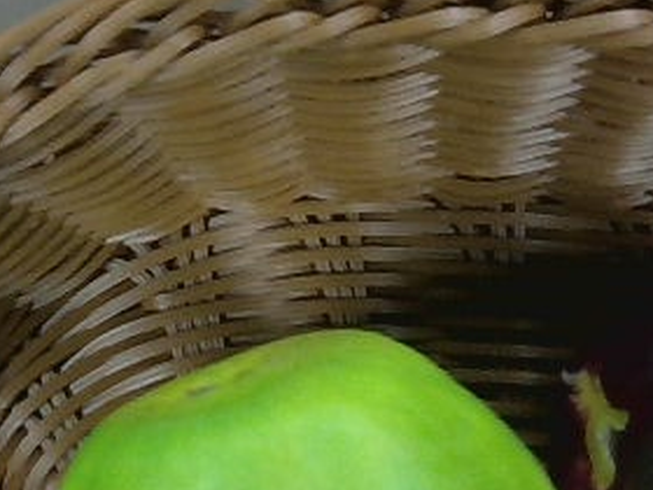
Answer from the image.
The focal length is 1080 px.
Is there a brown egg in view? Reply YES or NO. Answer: NO
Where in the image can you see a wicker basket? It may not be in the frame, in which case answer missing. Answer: (x=420, y=80)
